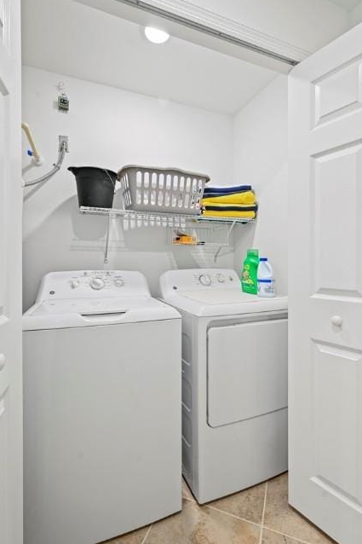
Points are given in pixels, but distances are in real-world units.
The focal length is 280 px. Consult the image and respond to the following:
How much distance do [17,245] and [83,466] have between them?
95cm

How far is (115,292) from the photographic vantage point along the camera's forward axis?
5.90ft

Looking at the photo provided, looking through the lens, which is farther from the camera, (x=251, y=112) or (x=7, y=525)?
(x=251, y=112)

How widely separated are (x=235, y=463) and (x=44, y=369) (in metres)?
1.10

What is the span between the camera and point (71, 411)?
117 cm

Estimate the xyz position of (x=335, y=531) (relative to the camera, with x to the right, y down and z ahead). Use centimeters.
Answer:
(65, 110, 124)

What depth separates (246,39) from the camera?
47.7 inches

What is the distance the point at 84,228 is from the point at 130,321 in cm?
101

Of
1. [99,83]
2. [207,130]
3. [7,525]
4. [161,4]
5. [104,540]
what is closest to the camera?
[7,525]

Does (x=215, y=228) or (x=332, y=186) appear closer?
(x=332, y=186)

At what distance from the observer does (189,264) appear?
2.30m

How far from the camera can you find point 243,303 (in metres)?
1.52

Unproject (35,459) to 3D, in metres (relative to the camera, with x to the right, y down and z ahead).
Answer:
(-0.57, 0.73, 1.13)

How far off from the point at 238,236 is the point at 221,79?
1.16 metres

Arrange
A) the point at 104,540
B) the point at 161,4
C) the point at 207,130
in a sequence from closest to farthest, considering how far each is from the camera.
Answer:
the point at 161,4, the point at 104,540, the point at 207,130

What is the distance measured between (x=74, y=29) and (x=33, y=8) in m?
0.21

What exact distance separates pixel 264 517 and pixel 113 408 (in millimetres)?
926

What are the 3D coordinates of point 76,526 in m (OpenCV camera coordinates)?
(-0.43, 1.05, 1.20)

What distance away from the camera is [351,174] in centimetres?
111

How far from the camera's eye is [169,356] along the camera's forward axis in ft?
4.37

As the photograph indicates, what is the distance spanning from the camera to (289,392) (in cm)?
143

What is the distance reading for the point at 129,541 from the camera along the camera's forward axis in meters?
1.28

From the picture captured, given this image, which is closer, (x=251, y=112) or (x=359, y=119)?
(x=359, y=119)
